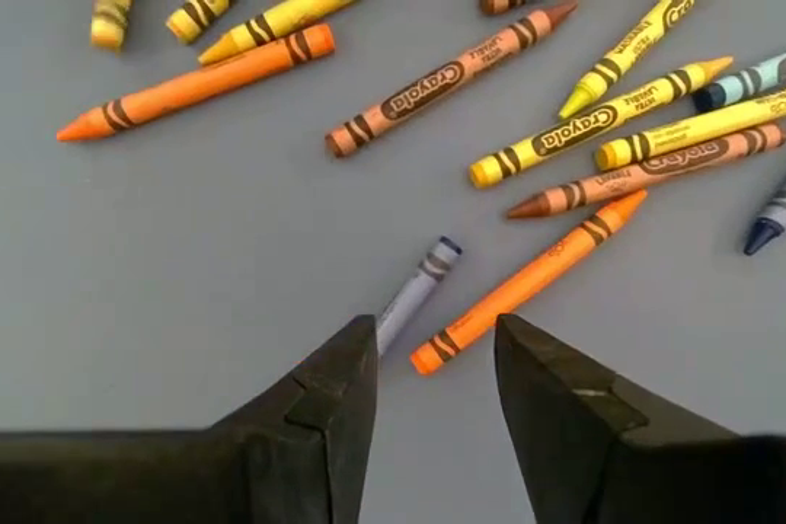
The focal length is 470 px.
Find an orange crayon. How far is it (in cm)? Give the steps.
Location: (526, 284)
Endpoints: (415, 367), (645, 192)
Apparent size = sqrt((645 - 415)^2 + (367 - 192)^2) = 289 px
Actual size: about 9.3 cm
Depth = focal length * actual size / apparent size = 470 * 9.3 / 289 = 15.1 cm
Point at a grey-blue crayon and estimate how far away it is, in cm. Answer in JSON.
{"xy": [417, 284], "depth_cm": 15.1}
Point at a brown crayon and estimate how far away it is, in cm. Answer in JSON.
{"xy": [446, 80], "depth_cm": 14.7}
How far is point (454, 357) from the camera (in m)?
0.154
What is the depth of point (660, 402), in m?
0.065
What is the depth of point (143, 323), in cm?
15.3
